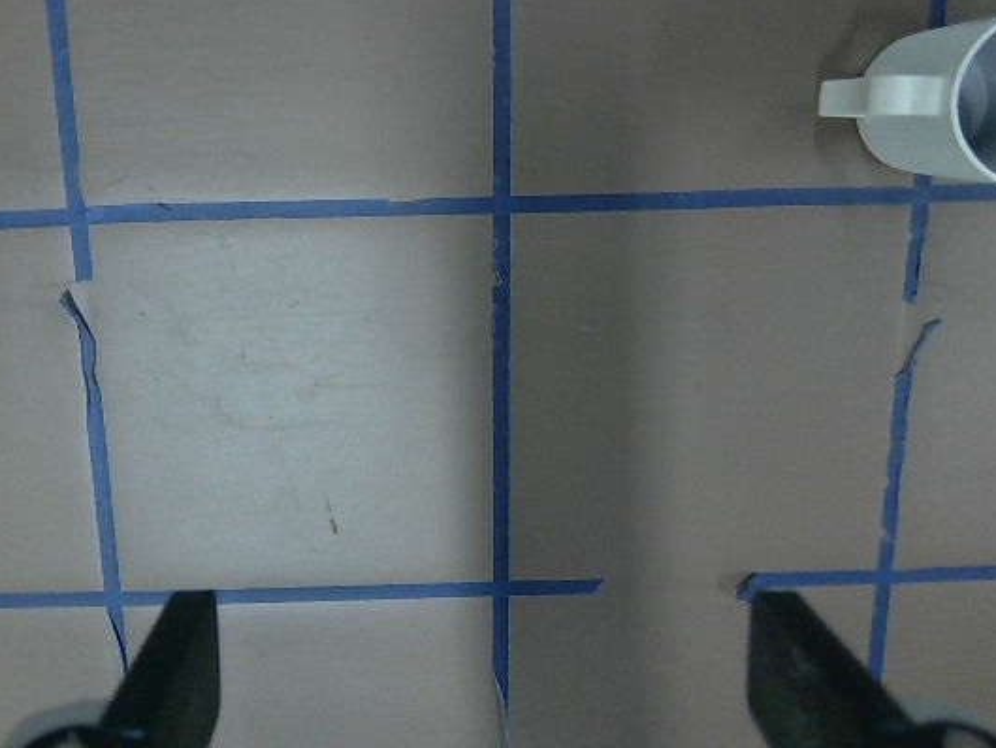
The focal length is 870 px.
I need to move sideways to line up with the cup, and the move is 230 millimetres right.
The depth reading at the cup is 399 millimetres.
